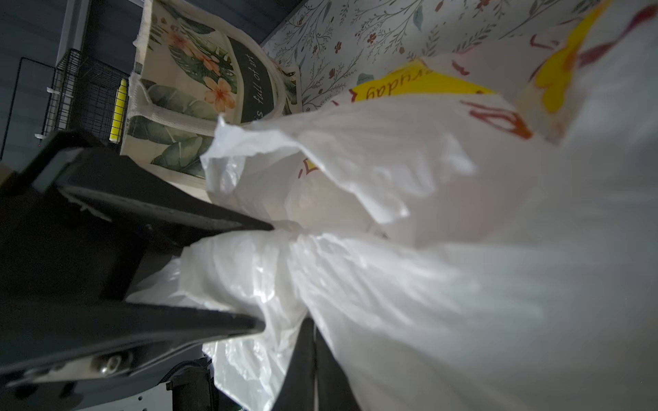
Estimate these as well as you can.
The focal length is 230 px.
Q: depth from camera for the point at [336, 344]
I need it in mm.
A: It's roughly 76 mm from the lens.
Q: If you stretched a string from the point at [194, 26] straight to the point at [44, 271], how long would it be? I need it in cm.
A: I get 32.9 cm.
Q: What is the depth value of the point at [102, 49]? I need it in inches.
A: It's roughly 20.7 in from the lens.
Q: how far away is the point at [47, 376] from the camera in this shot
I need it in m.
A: It's 0.079 m away.
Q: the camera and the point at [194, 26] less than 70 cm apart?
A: yes
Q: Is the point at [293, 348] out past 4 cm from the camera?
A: yes
